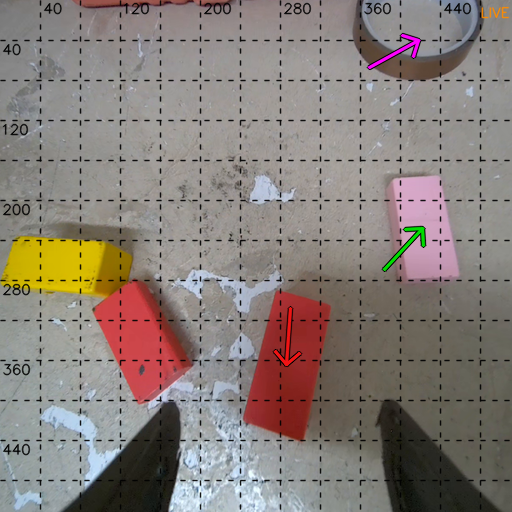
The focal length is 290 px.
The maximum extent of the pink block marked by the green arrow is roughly 6.1 centimeters.
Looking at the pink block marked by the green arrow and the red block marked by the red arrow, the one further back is the pink block.
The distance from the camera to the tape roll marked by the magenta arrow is 22.6 centimeters.
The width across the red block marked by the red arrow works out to 3.0 centimeters.
